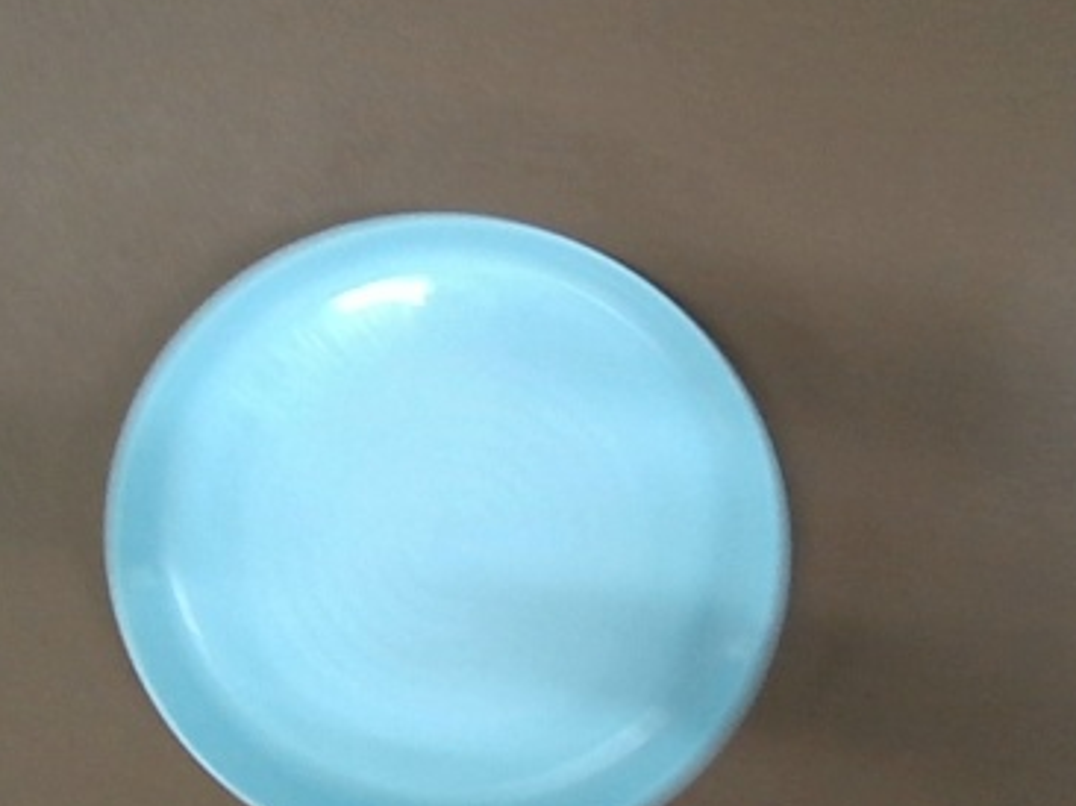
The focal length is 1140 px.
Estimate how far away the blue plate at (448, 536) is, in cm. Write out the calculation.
True size: about 18.7 cm
Edges: (118, 455), (781, 617)
Apparent size = sqrt((781 - 118)^2 + (617 - 455)^2) = 683 px
Depth = focal length * true size / apparent size = 1140 * 18.7 / 683 = 31.2 cm
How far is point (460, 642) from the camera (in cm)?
33.2
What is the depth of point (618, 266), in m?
0.302
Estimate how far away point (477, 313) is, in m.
0.313
